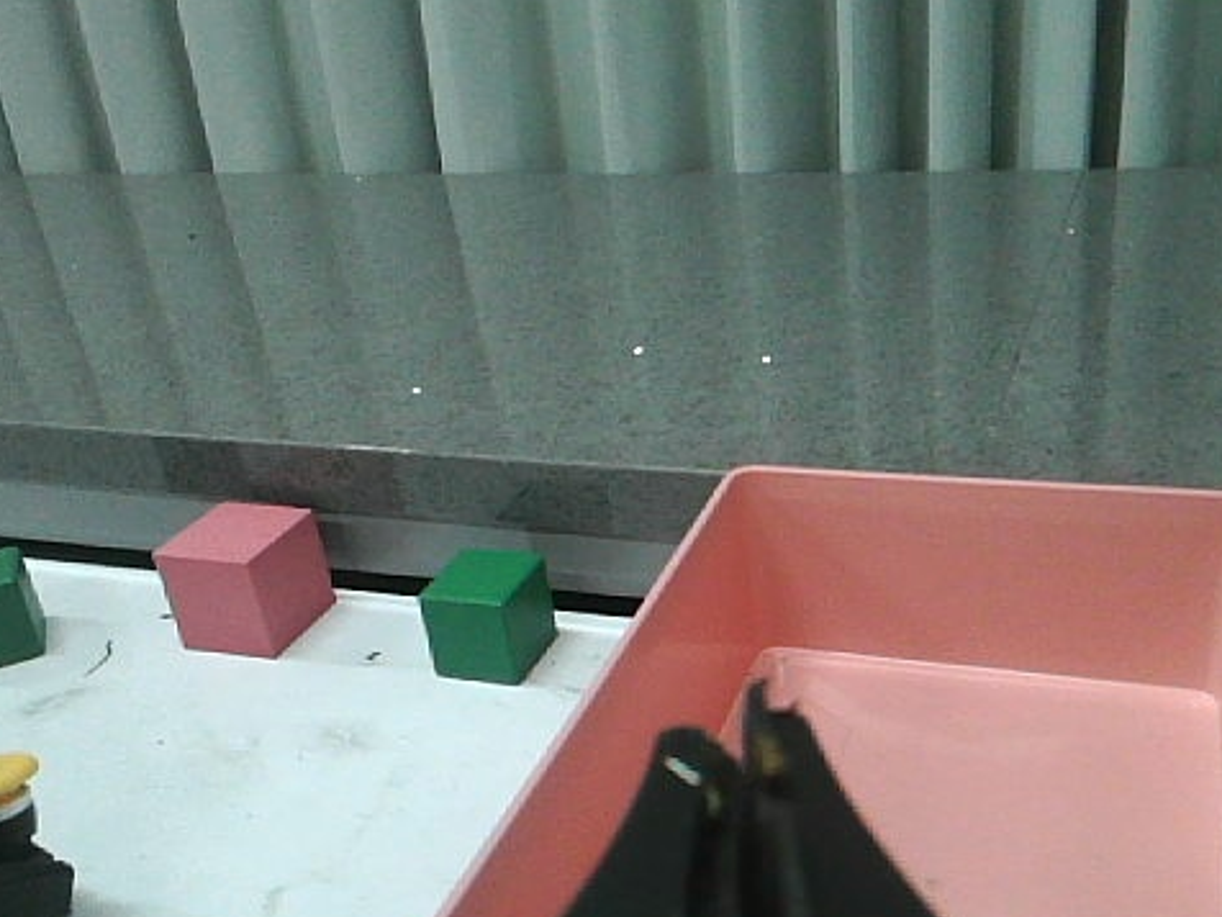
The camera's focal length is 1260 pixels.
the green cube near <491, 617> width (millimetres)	66
